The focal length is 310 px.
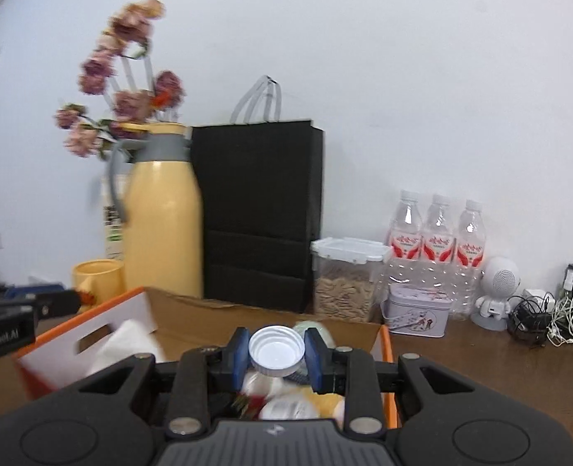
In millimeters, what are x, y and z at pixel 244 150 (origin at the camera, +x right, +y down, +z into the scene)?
(-72, -144, 525)

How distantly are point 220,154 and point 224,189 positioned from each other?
67 millimetres

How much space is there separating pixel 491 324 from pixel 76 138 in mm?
864

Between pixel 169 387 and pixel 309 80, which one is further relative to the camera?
pixel 309 80

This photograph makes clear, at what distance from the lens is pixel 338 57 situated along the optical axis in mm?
550

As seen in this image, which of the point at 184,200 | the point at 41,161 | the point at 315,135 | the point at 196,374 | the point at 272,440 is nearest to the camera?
the point at 272,440

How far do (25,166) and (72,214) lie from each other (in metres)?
0.45

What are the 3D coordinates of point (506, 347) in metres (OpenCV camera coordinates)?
(0.371, 0.179, 0.391)

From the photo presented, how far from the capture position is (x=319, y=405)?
20.4cm

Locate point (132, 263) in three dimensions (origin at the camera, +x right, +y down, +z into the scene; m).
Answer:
(-0.241, 0.044, 0.439)

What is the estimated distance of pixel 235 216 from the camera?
1.779ft

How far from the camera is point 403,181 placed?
1.805 feet

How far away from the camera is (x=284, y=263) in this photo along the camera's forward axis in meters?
0.52

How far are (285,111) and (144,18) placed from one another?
0.34m

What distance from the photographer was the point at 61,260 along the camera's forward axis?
34.83 inches

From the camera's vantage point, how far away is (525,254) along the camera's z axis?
1.590ft

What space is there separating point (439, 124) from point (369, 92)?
0.482 ft

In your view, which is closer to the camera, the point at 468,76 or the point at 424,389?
the point at 424,389

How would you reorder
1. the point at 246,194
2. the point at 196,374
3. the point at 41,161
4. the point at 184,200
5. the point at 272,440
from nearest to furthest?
the point at 272,440, the point at 196,374, the point at 184,200, the point at 246,194, the point at 41,161

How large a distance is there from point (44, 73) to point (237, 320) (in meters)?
1.29

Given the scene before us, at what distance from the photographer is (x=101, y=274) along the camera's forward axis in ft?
1.40

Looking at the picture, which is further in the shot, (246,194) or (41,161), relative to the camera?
(41,161)

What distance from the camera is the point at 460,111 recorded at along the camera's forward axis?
496 mm
